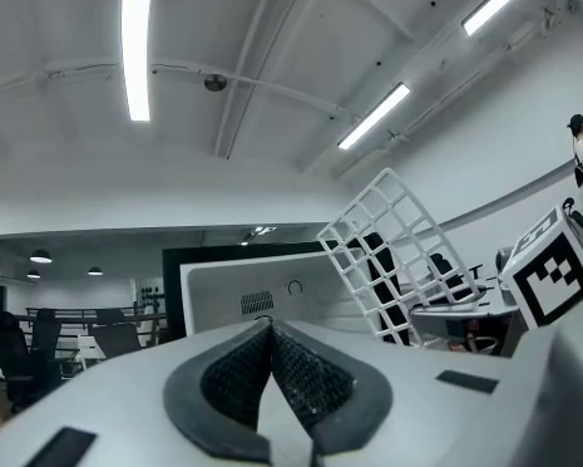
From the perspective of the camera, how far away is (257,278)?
475 mm

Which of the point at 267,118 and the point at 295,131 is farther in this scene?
the point at 295,131

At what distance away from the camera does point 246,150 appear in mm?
3029

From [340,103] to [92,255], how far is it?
5147 mm

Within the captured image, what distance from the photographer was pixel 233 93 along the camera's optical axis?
6.175ft

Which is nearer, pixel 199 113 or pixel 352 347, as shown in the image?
pixel 352 347

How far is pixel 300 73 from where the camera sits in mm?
1912

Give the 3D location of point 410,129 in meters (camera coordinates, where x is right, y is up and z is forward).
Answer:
(2.096, 1.762, 2.804)

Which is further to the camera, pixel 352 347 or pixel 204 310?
pixel 204 310

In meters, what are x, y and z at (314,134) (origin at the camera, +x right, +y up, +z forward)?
(0.417, 1.698, 3.057)

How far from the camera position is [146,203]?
6.832 ft

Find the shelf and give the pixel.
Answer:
(393, 247)

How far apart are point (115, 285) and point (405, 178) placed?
5.832 meters

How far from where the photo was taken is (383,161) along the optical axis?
351.6 centimetres

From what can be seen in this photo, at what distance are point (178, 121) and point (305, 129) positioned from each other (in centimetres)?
196.8

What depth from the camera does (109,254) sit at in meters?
2.680

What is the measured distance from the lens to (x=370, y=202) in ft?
12.570

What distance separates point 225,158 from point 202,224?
1.210m
